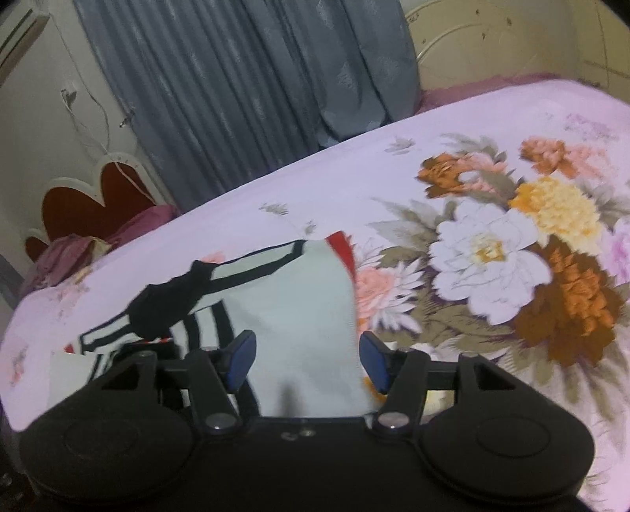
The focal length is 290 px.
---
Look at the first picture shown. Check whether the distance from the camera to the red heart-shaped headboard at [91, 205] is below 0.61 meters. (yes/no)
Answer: no
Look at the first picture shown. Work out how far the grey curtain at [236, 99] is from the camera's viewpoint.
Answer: 1.30 meters
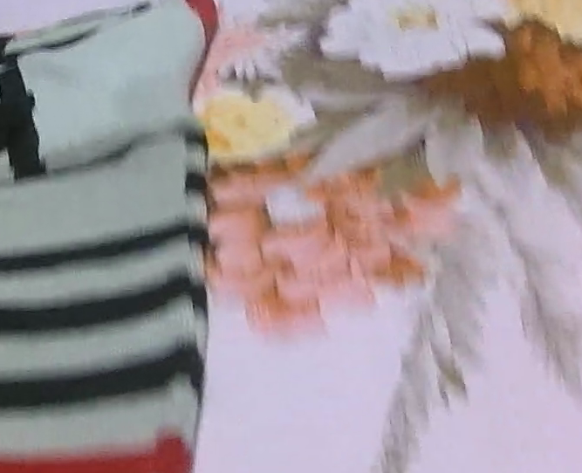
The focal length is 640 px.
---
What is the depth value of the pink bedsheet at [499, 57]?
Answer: 0.36 meters
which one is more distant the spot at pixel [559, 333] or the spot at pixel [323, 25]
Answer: the spot at pixel [323, 25]
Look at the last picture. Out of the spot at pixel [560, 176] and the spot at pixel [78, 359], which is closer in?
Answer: the spot at pixel [78, 359]
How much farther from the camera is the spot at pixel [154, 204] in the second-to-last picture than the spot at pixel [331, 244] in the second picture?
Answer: 1.35 meters
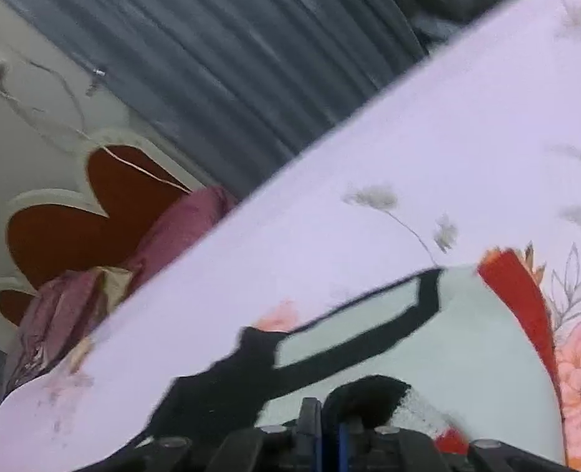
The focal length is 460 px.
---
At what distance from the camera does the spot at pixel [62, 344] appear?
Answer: 1.42 meters
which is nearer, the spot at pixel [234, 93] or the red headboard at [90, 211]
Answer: the spot at pixel [234, 93]
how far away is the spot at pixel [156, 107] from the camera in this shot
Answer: 1.56 meters
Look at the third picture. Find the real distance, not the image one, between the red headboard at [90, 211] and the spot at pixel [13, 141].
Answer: 0.47 meters
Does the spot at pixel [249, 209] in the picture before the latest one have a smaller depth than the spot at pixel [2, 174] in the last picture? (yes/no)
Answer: yes
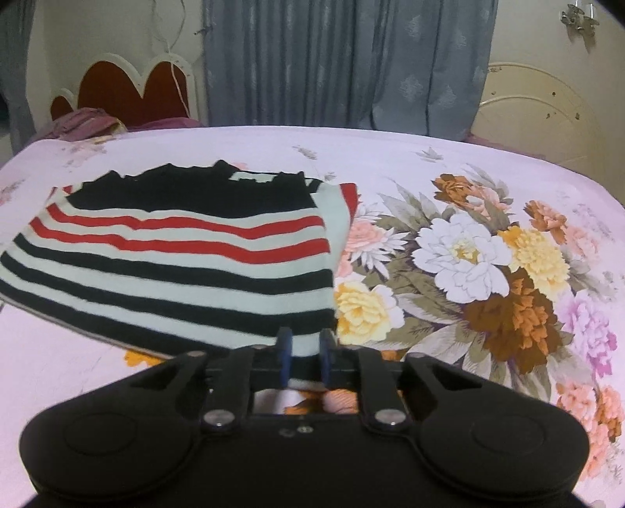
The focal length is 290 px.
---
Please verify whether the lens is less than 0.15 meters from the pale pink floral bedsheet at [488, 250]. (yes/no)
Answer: no
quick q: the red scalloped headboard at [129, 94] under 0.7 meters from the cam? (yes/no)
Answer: no
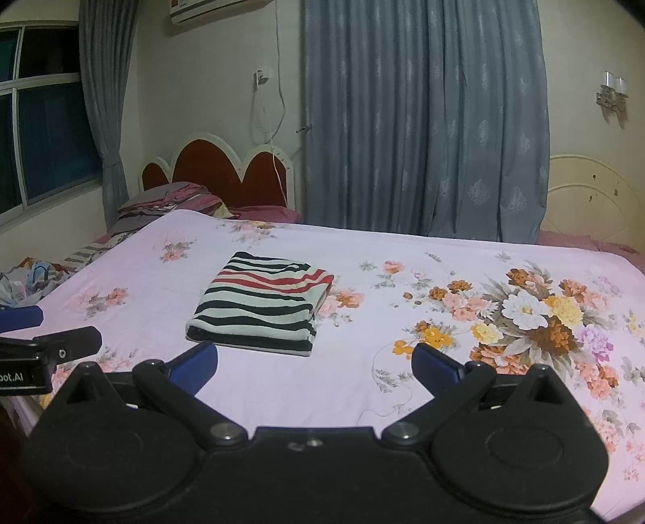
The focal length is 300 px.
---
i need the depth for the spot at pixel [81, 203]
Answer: 1.65 meters
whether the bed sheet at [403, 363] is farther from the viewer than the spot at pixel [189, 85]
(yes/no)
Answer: no
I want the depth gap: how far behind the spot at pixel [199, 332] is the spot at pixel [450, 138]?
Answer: 1.00 meters
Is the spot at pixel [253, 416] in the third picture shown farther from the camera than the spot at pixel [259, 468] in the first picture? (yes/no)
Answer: yes
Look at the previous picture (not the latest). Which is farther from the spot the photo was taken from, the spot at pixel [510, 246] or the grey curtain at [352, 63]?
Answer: the grey curtain at [352, 63]
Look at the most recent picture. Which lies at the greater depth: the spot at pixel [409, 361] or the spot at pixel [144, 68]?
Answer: the spot at pixel [144, 68]
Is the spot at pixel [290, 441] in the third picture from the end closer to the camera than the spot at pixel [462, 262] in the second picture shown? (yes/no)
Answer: yes
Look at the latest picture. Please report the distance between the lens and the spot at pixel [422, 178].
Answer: 1.68 meters
